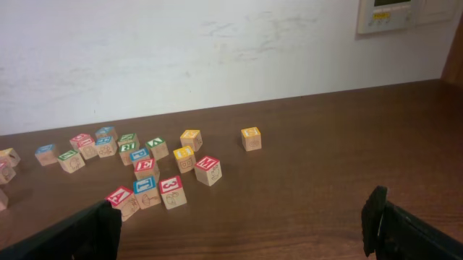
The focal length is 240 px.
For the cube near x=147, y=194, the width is 3.1 cm.
